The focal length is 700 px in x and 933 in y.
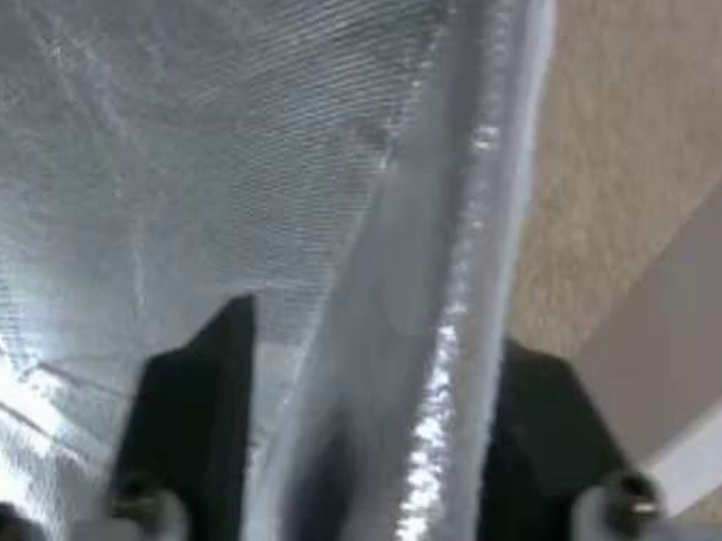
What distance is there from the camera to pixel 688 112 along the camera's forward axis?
0.510 meters

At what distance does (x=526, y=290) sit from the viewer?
0.405 m

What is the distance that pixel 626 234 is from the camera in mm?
444

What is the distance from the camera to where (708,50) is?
54.6cm

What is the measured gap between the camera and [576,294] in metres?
0.410

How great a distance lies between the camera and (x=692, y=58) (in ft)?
1.764
